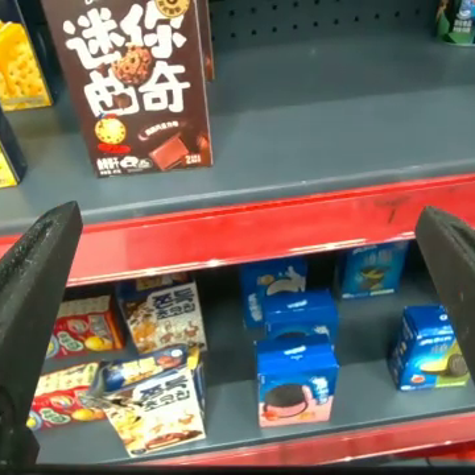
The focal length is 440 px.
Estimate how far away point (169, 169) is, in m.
0.320
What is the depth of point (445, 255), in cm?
11.2
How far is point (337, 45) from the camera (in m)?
0.498
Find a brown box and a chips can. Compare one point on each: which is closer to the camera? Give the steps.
Brown box: at (126, 40), depth ≈ 25.8 cm
Chips can: at (471, 19), depth ≈ 44.4 cm
Comparison: 25.8 < 44.4
Closer to the camera: brown box
